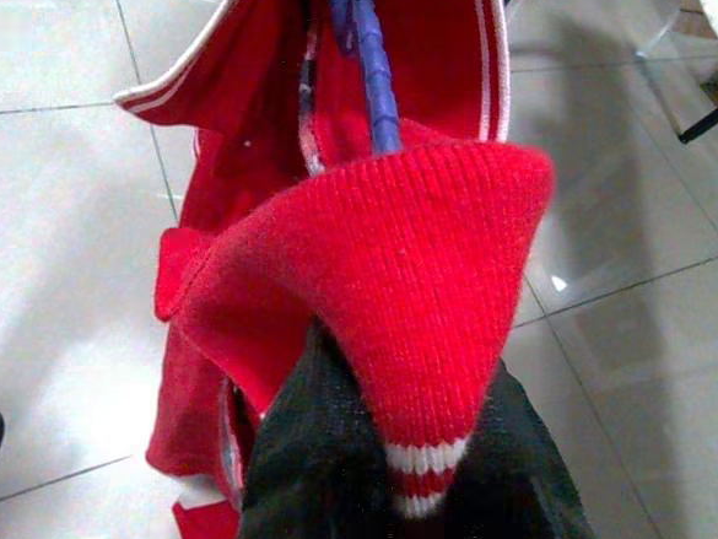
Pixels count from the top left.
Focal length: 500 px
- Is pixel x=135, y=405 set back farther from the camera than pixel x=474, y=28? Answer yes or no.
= Yes
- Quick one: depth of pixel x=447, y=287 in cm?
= 5.6
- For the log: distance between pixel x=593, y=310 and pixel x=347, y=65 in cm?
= 94.1
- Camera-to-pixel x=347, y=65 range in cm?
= 12.7
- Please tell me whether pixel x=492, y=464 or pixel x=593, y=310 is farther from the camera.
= pixel x=593, y=310
